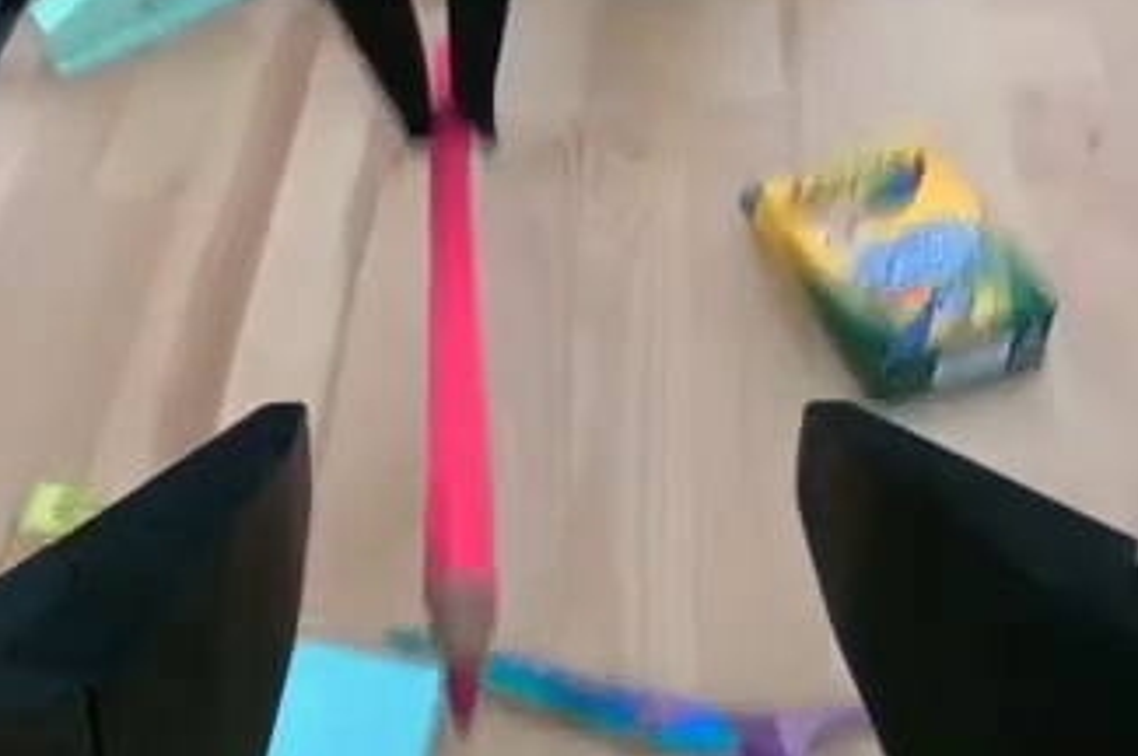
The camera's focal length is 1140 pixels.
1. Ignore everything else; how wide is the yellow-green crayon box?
0.075 m.
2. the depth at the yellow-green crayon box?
0.413 m.
